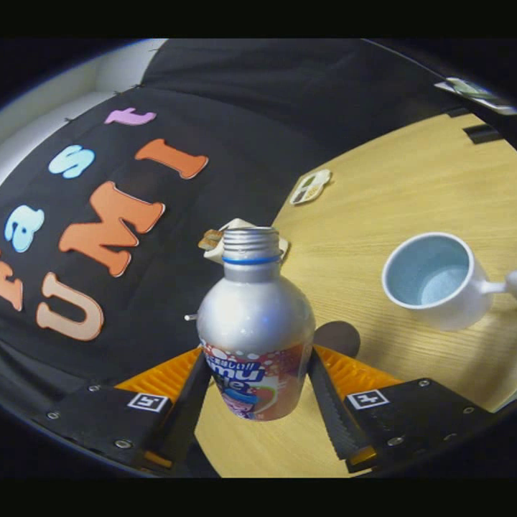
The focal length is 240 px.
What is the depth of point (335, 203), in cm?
40.6
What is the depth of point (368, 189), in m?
0.339
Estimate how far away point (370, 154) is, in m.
0.376
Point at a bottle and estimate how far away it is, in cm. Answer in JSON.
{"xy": [255, 318], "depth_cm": 10.0}
